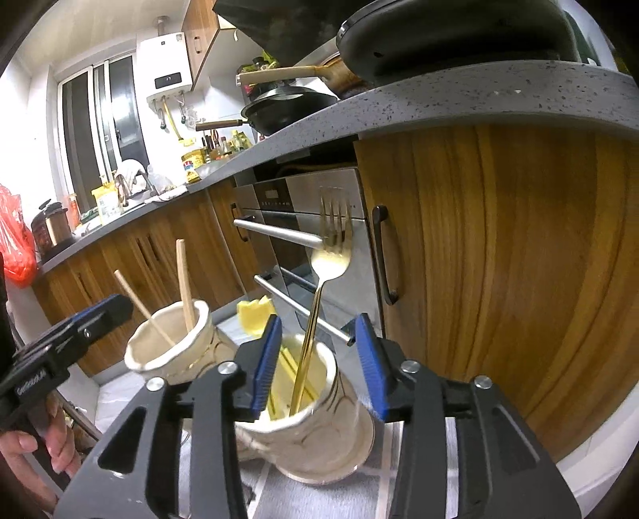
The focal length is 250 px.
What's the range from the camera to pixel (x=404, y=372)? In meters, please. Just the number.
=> 0.075
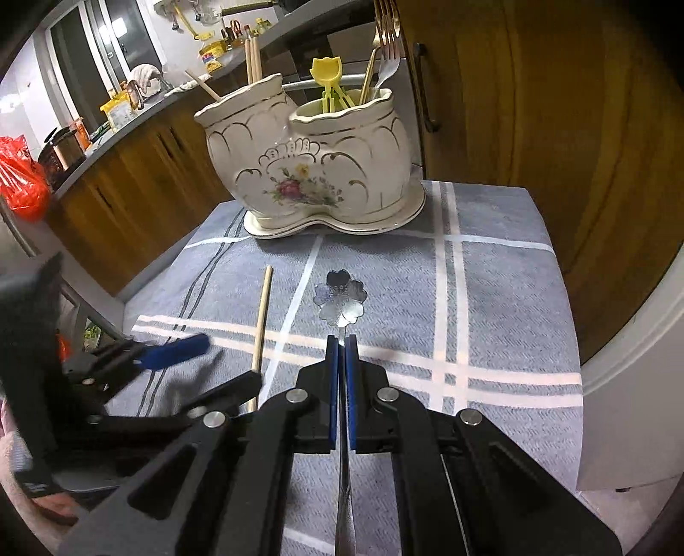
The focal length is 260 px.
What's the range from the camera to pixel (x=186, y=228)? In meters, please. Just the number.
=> 1.211
